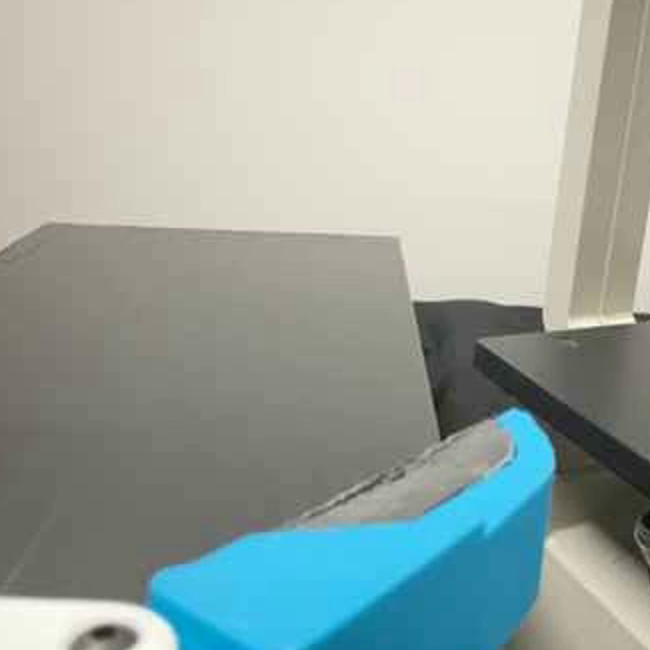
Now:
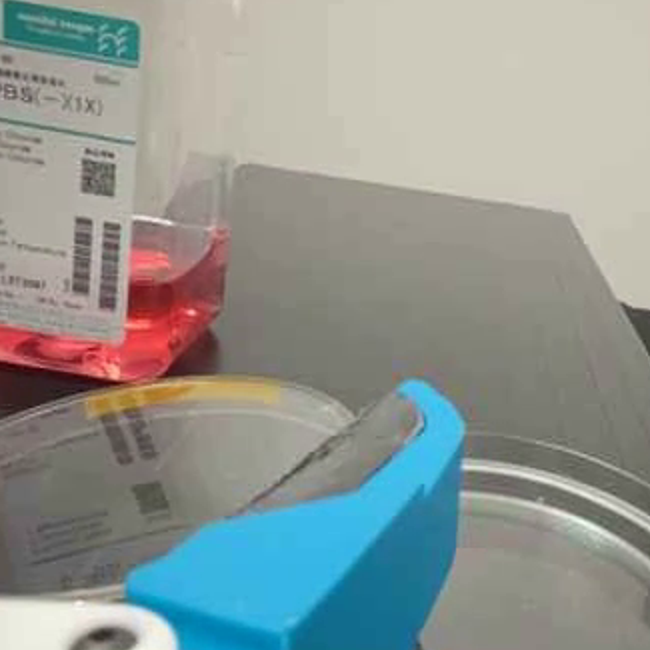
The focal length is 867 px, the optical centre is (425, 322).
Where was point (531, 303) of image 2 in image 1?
[320, 366]
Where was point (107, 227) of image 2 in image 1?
out of view
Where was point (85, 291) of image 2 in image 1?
out of view
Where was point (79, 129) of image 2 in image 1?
out of view
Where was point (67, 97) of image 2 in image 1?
out of view
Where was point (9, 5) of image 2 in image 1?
out of view
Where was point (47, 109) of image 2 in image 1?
out of view
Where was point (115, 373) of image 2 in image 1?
out of view
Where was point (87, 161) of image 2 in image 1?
out of view
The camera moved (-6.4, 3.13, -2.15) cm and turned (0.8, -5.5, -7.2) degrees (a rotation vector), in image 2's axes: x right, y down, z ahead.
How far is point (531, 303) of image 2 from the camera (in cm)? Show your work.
Same point in image 1: (320, 366)
Lens distortion: small
Corrected for the turn = (320, 366) rotated by (-0.8, 5.5, 7.2) degrees = (398, 370)
Disparity in x = 398 - 531 = -133 px
Pixels from centre = 398 - 425 = -27 px
Depth = (focal length × move right - pixels from centre × move ahead) / disparity = (867 × (-6.4) - (-27) × (-2.15)) / (-133) = (-5548.8 - 58.05) / (-133) = -5606.85 / (-133) = 42.2 cm
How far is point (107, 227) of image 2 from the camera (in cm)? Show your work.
Same point in image 1: out of view, so can't triangulate
Depth by eye ≈ 24.3 cm
